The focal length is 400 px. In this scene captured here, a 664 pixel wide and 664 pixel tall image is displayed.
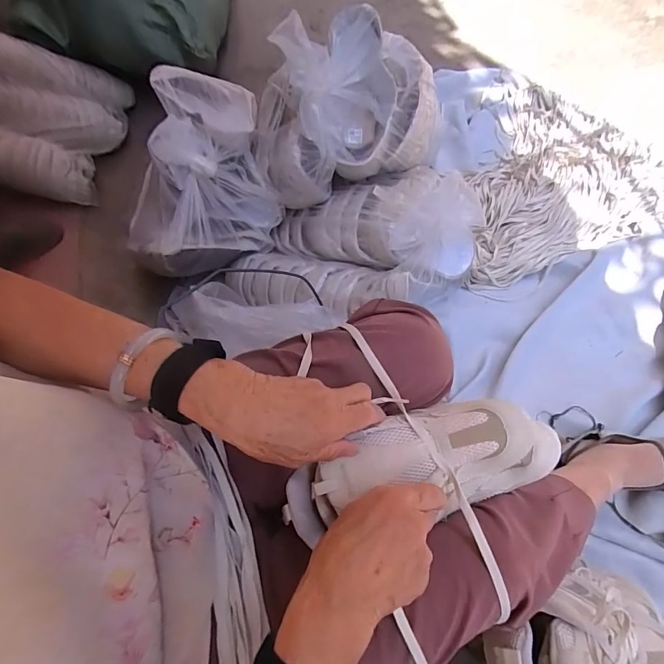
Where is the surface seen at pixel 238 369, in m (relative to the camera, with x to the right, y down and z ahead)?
(-0.071, 0.030, 0.312)

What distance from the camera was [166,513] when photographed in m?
0.326

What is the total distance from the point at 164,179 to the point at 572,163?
0.901m

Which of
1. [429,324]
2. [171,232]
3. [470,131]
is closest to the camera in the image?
[429,324]

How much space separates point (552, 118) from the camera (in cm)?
104.5

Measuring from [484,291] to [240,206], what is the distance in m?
0.537

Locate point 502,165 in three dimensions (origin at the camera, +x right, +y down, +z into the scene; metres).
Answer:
(0.426, -0.407, 0.992)

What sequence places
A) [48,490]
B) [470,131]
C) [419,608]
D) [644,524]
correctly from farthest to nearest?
[470,131], [644,524], [419,608], [48,490]

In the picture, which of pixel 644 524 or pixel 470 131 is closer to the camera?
pixel 644 524

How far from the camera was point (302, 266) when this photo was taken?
2.565 feet

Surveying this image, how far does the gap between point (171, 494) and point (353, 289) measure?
48.2 cm

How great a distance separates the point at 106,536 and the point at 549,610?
412 millimetres

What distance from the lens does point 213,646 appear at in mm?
301

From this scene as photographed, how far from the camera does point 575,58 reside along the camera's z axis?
1375 mm

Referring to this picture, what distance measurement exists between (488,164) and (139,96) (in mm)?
1113

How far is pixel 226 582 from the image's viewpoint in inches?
13.06

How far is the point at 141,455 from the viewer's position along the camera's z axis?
0.303m

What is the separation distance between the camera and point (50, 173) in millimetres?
1132

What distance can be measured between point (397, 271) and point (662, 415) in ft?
1.786

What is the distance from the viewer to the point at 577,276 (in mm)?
814

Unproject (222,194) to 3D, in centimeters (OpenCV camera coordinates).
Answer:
(-19.9, -25.3, 78.3)

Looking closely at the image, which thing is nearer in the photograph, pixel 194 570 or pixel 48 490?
pixel 48 490
